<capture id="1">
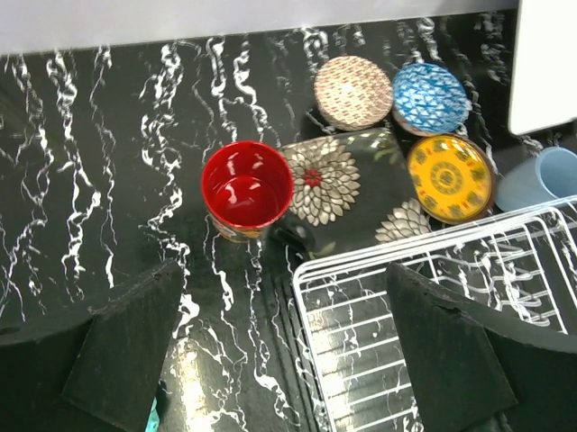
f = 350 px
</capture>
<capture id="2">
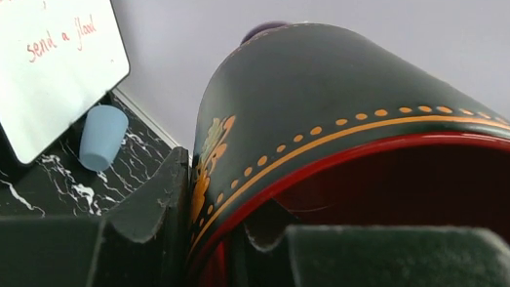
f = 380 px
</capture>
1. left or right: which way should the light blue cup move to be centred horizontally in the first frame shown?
left
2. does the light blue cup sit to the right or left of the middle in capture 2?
left
